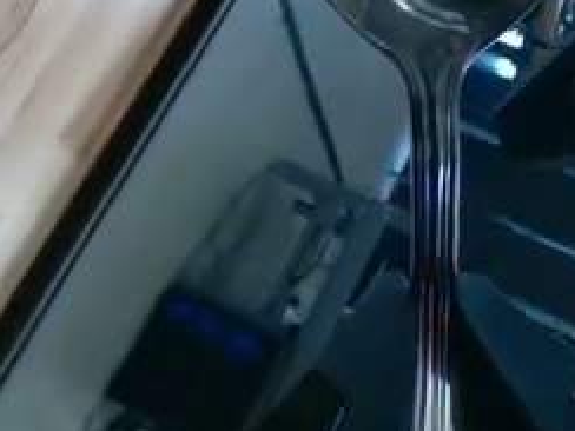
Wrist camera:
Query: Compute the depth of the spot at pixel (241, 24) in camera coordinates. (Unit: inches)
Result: about 100.5in
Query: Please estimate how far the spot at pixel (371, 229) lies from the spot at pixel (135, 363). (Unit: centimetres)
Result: about 111.0cm
